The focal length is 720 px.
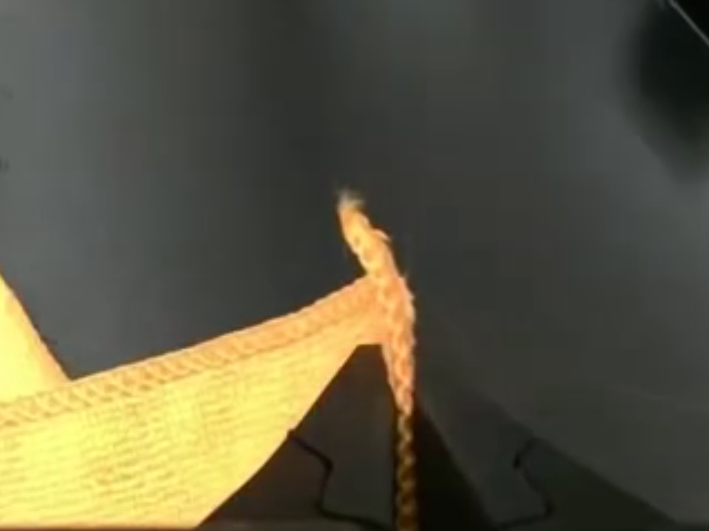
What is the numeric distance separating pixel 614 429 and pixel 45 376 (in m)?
0.13

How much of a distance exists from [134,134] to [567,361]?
130 millimetres

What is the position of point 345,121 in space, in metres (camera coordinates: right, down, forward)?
(-0.003, -0.042, 0.207)

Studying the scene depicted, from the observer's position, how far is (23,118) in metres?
0.20

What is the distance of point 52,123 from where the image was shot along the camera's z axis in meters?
0.20

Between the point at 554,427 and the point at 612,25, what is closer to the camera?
the point at 554,427

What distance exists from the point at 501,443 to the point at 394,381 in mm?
21

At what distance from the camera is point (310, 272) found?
18.1cm

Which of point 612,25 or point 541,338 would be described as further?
point 612,25

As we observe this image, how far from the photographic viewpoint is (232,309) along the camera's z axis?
17.4 cm

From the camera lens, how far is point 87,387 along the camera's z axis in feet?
0.49

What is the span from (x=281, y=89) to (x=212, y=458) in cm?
11.4

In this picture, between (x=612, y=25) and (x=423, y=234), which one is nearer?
(x=423, y=234)

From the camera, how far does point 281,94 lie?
210 millimetres

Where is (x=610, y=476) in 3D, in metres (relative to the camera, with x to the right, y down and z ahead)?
(0.056, 0.046, 0.161)

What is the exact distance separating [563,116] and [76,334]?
14.9 cm

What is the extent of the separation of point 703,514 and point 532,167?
9.7cm

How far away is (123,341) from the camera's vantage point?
0.17m

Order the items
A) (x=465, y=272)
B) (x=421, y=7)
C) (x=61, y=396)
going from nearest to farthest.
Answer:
(x=61, y=396) → (x=465, y=272) → (x=421, y=7)

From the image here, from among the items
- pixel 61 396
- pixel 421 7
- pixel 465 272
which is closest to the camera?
pixel 61 396

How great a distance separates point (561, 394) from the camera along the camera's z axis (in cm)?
17.0

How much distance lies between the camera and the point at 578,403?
16.9cm

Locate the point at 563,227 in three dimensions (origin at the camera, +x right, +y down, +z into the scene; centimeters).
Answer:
(5.6, -1.0, 19.4)
